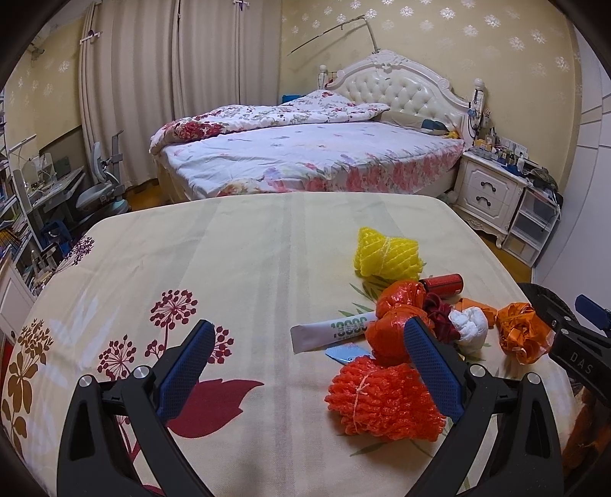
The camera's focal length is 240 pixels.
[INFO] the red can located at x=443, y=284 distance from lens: 21.3 centimetres
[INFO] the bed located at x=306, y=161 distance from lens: 61.4 centimetres
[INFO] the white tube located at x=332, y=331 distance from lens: 19.0 centimetres
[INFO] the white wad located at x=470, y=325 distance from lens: 15.5 centimetres
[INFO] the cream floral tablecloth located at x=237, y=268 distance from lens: 26.3 centimetres
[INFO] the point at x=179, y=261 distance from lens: 26.9 centimetres
